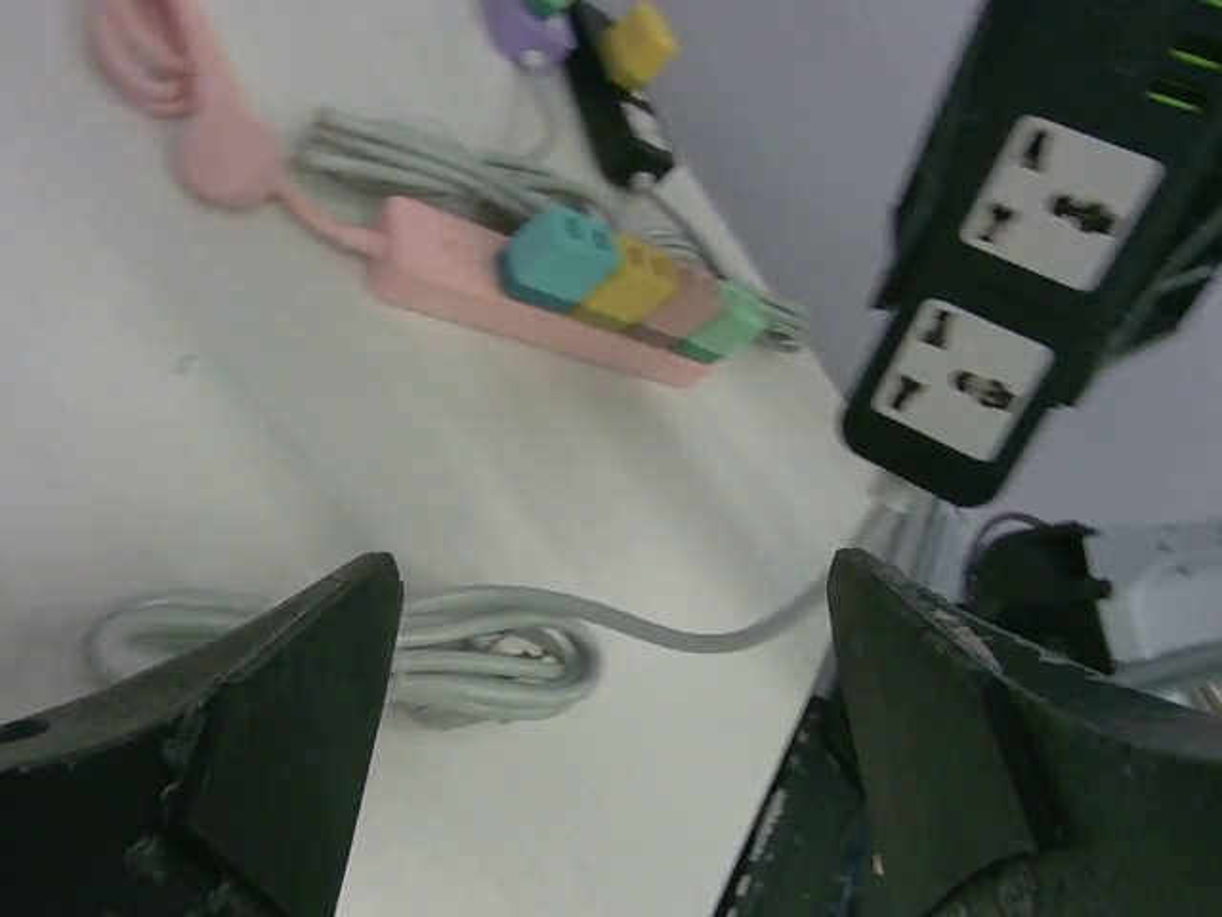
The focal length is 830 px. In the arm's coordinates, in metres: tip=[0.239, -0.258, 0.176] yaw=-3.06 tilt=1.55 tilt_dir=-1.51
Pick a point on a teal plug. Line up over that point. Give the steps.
Teal plug: pixel (558, 262)
Spot straight below the gripper: (247, 779)
Offset right in the image ≈ 0.058 m
Offset up in the image ≈ 0.229 m
Image right, in the arm's axes = (cos(yaw), sin(yaw)) = (cos(-3.06), sin(-3.06)) = (-0.997, -0.082)
Image up, in the arm's axes = (-sin(yaw), cos(yaw)) = (0.082, -0.997)
Move = offset right × image right + offset up × image up = 0.058 × (-0.997, -0.082) + 0.229 × (0.082, -0.997) = (-0.039, -0.233) m
Target = tip + move = (0.239, -0.258) + (-0.039, -0.233) = (0.200, -0.491) m
Length of the move = √((-0.039)² + (-0.233)²) = 0.236 m
Lined up before moving (within 0.02 m)? 0.236 ≥ 0.02, so no
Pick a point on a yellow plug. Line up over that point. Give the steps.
Yellow plug: pixel (642, 285)
Spot straight below the gripper: (247, 779)
Offset right in the image ≈ 0.106 m
Offset up in the image ≈ 0.247 m
Image right, in the arm's axes = (cos(yaw), sin(yaw)) = (cos(-3.06), sin(-3.06)) = (-0.997, -0.082)
Image up, in the arm's axes = (-sin(yaw), cos(yaw)) = (0.082, -0.997)
Move = offset right × image right + offset up × image up = 0.106 × (-0.997, -0.082) + 0.247 × (0.082, -0.997) = (-0.085, -0.255) m
Target = tip + move = (0.239, -0.258) + (-0.085, -0.255) = (0.154, -0.513) m
Length of the move = √((-0.085)² + (-0.255)²) = 0.269 m
Lined up before moving (within 0.02 m)? 0.269 ≥ 0.02, so no
